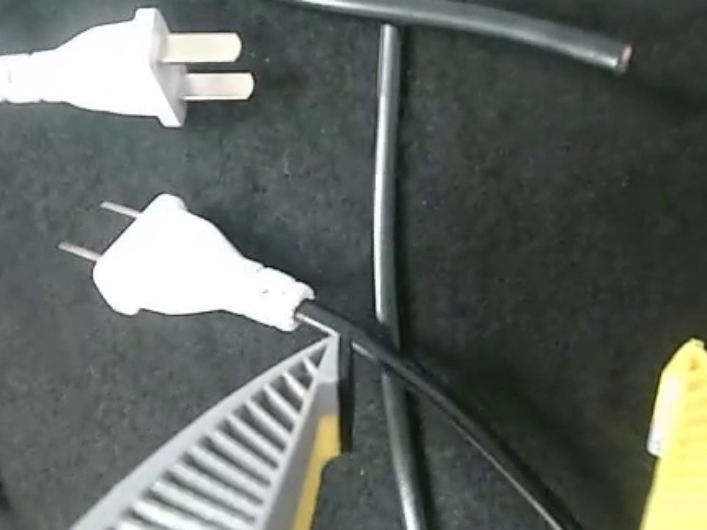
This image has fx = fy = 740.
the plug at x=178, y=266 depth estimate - 14.5 cm
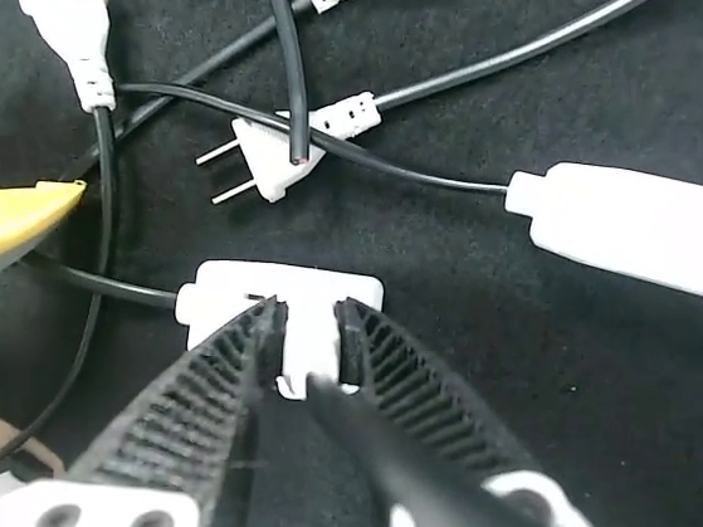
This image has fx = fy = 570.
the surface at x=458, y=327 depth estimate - 15.5 cm
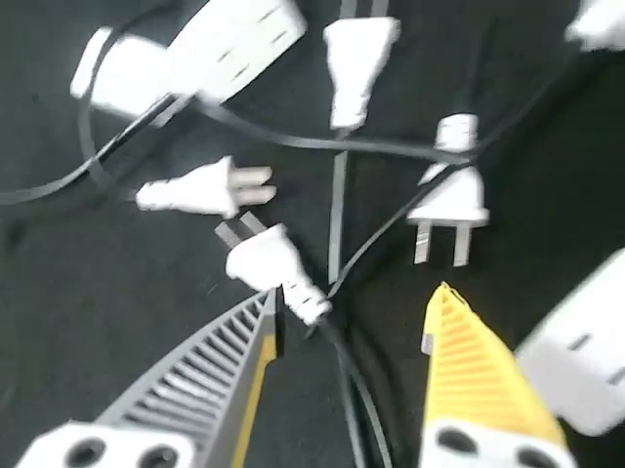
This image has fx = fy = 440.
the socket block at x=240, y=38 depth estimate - 17.6 cm
